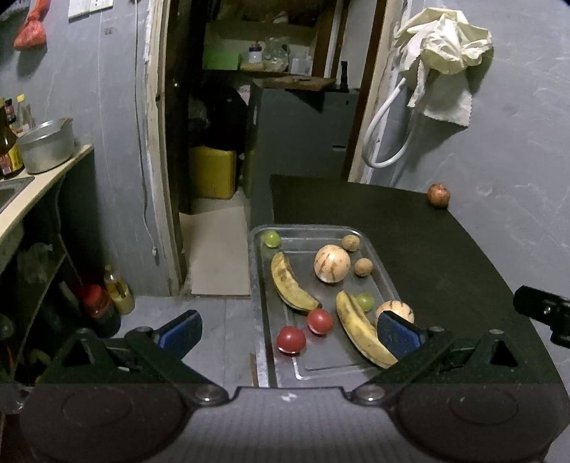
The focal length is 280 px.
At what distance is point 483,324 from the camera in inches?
13.79

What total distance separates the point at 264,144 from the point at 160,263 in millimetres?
714

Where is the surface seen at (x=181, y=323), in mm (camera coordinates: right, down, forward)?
(-47, 41, 114)

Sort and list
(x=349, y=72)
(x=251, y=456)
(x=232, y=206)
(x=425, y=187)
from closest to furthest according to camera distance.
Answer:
(x=251, y=456)
(x=425, y=187)
(x=349, y=72)
(x=232, y=206)

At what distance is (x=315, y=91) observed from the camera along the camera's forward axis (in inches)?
44.06

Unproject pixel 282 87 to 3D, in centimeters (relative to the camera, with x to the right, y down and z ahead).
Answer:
(-1.3, -62.9, 108.6)

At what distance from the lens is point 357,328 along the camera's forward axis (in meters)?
0.300

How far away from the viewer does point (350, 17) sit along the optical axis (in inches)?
53.03

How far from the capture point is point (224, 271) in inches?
55.09

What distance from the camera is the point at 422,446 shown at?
3.5 centimetres

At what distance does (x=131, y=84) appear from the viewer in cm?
66.4

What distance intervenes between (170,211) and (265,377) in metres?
0.915

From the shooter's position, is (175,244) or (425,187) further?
(175,244)

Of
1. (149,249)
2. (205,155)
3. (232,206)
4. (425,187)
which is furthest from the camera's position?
(232,206)

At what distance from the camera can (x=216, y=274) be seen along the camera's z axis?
53.80 inches

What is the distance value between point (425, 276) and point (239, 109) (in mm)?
1562

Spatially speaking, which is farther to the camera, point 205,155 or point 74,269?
point 205,155

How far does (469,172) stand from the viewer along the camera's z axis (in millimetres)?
580

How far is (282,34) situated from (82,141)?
1619 mm

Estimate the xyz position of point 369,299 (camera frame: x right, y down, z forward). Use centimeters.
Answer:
(11.3, 9.0, 34.9)

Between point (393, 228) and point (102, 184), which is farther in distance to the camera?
point (102, 184)

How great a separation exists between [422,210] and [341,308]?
17.25 inches

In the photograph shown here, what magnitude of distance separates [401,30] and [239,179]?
63.50 inches
